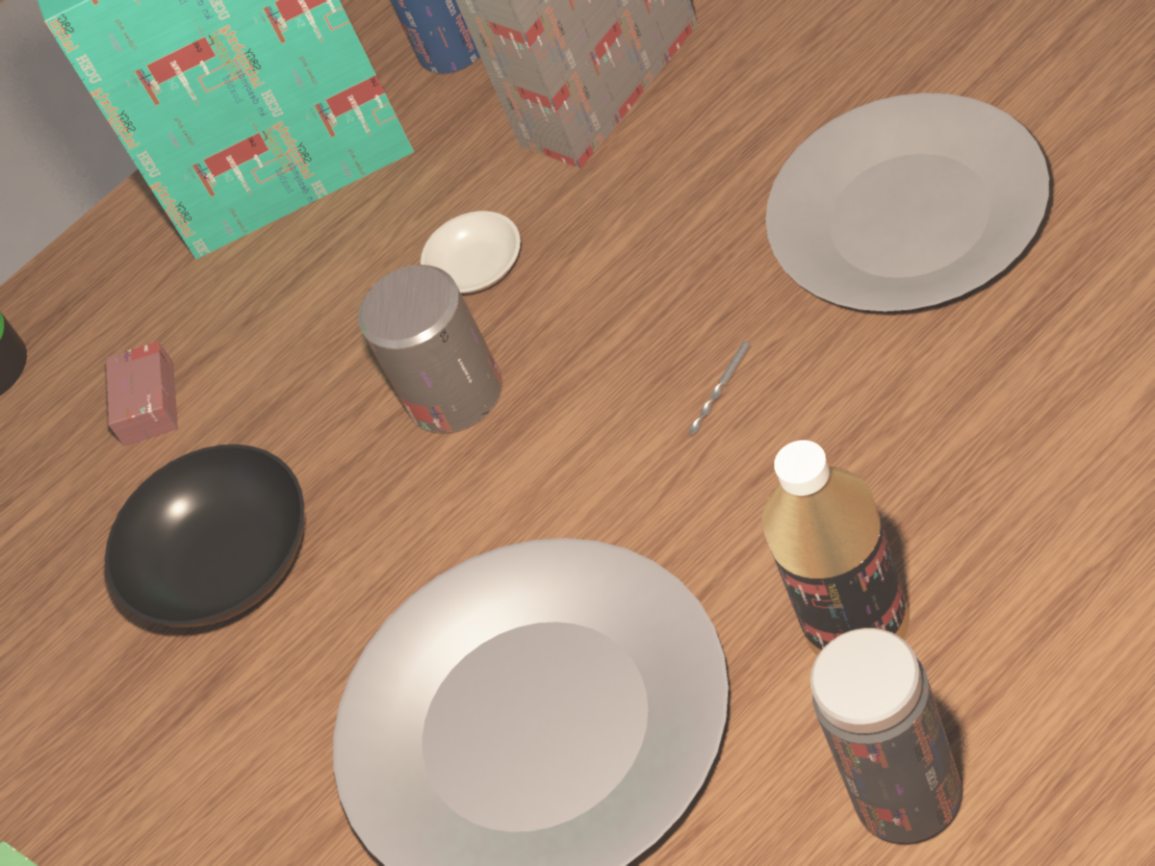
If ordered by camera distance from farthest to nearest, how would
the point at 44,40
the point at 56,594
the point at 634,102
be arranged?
the point at 44,40 → the point at 634,102 → the point at 56,594

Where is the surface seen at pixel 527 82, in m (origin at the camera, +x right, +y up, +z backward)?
(-0.037, 0.263, -1.736)

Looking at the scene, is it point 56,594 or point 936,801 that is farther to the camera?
point 56,594

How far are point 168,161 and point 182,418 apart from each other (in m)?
0.20

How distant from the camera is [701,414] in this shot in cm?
162.0

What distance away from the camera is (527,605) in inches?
61.47

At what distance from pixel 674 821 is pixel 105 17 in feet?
2.33

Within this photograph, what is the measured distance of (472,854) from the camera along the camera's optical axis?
145.9 cm

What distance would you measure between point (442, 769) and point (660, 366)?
34.1 centimetres

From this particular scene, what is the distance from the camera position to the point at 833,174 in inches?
67.26

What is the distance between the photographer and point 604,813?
1454 millimetres

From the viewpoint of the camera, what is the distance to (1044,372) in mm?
1564

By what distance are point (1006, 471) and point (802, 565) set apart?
0.706ft

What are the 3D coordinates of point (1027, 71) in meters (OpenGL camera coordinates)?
(0.336, 0.270, -1.726)

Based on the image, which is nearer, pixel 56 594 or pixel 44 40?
pixel 56 594

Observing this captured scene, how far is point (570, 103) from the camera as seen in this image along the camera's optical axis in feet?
5.75

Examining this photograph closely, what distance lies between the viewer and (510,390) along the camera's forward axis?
1.69 metres
